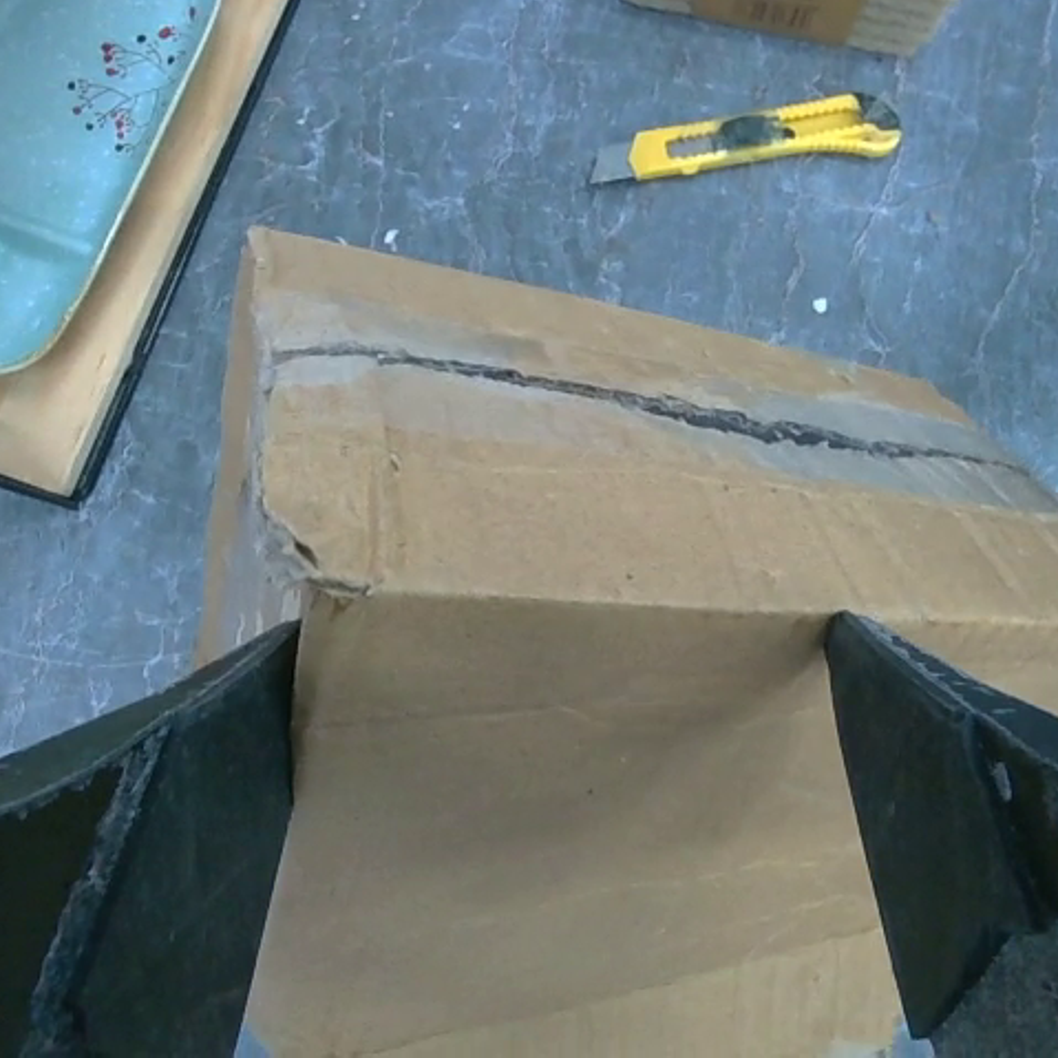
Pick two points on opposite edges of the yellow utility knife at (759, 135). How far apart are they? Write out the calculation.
True size ≈ 14.1 cm
Edges: (601, 151), (897, 122)
Size in the image = sqrt((897 - 601)^2 + (151 - 122)^2) = 297 px
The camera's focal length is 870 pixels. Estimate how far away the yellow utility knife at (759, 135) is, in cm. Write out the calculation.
Depth = focal length * true size / size in the image = 870 * 14.1 / 297 = 41.3 cm
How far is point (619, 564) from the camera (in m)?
0.13
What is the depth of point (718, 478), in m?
0.16
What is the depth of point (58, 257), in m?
0.37
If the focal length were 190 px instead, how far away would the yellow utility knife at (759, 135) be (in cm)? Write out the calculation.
Depth = focal length * true size / size in the image = 190 * 14.1 / 297 = 9.0 cm
